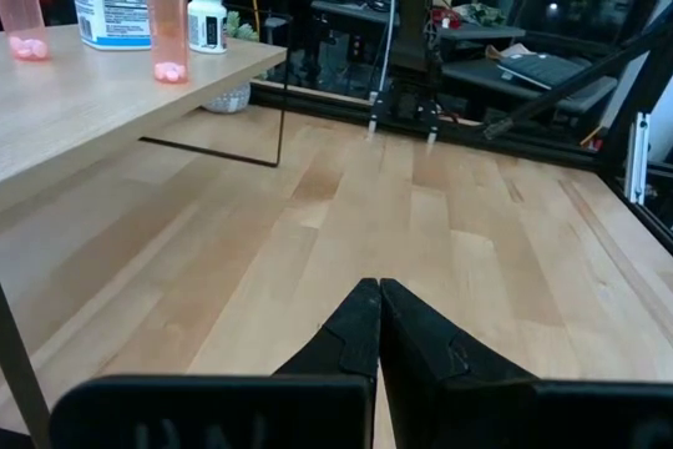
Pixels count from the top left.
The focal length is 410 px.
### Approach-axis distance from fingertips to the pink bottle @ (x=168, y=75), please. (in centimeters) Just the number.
21.3

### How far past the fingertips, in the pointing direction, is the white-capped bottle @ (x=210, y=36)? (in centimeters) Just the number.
33.1

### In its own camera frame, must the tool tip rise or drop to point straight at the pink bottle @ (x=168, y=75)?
up

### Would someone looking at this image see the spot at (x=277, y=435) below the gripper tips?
yes

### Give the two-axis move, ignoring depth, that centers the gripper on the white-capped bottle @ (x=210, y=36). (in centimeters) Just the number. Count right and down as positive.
[-14.0, -9.7]

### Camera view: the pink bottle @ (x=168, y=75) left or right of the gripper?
left

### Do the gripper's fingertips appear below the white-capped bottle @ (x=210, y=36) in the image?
yes

